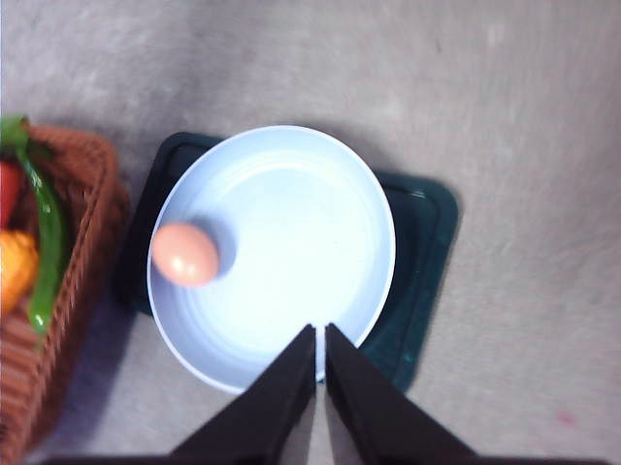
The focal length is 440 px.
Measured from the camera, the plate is 14 in away.
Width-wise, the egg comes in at 2 in.
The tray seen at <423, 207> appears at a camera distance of 13 in.
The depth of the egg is 13 in.
